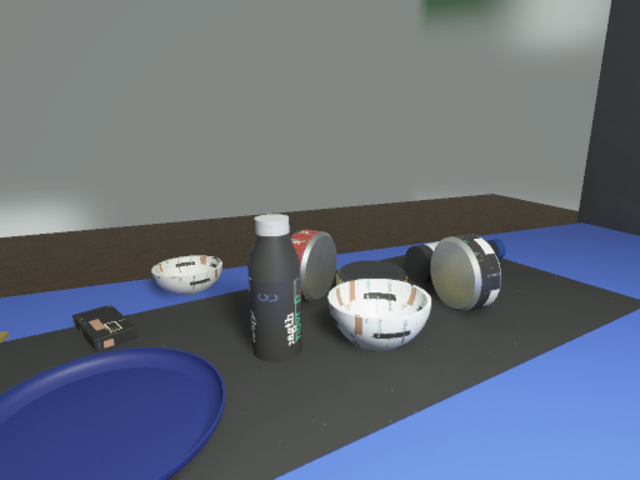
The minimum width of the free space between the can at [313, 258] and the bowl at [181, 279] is 0.096 m.
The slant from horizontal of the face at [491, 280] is 83 degrees.
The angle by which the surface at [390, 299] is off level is 67 degrees.
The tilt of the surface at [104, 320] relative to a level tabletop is 0 degrees.
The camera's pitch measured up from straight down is 74 degrees.
